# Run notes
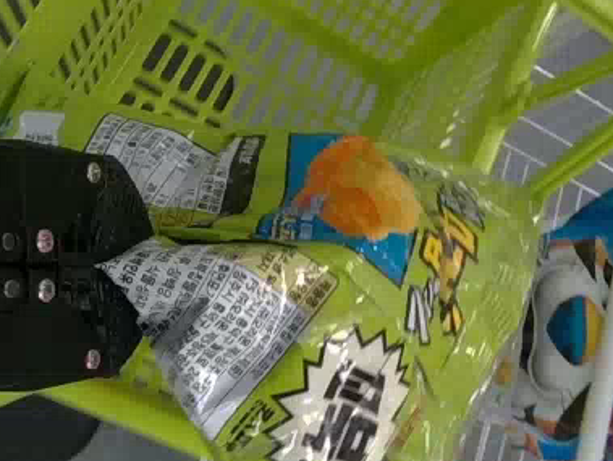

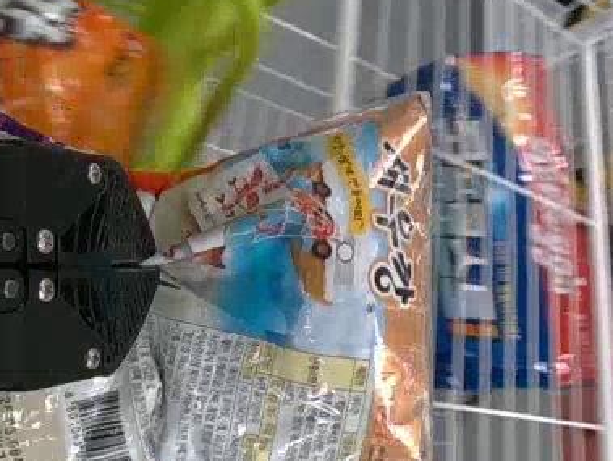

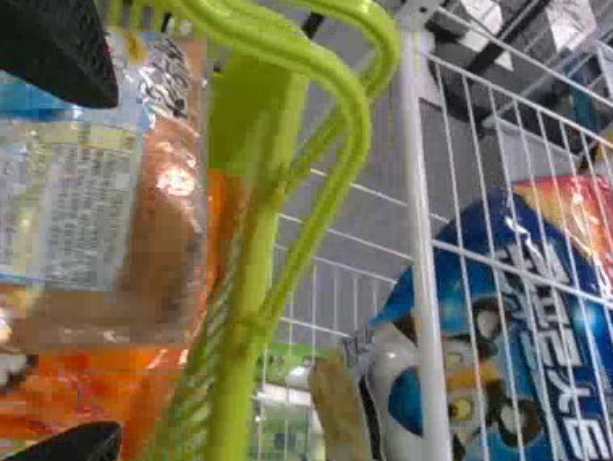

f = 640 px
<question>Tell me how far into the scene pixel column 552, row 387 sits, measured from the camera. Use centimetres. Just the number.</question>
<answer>41.4</answer>
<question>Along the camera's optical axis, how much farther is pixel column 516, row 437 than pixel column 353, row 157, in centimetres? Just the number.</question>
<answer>20.5</answer>
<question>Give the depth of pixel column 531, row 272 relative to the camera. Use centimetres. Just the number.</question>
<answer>45.2</answer>
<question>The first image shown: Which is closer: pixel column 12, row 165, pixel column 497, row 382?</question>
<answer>pixel column 12, row 165</answer>
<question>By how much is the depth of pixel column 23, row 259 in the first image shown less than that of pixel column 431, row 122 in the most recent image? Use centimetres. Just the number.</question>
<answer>195.7</answer>
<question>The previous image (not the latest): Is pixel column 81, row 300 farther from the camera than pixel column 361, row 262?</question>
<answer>No</answer>
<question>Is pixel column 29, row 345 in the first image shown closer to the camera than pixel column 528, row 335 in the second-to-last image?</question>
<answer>Yes</answer>
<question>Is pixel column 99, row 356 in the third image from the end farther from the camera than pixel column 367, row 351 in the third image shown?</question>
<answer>No</answer>
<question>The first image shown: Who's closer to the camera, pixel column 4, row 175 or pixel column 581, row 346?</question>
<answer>pixel column 4, row 175</answer>
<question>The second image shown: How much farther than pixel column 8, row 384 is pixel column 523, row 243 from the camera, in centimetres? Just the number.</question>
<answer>35.5</answer>
